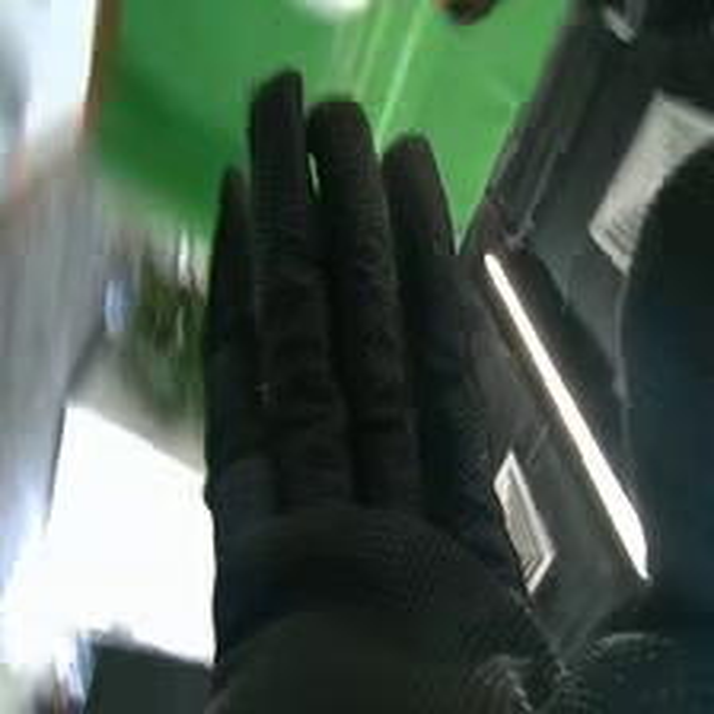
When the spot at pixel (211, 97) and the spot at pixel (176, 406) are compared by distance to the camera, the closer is the spot at pixel (211, 97).
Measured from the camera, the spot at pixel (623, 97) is 2.05 m away.
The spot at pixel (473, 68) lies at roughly 1.33 m from the camera.
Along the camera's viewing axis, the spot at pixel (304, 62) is 1.27 m out.
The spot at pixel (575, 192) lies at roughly 2.19 m from the camera.
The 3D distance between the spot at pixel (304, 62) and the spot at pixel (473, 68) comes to 0.62 m.
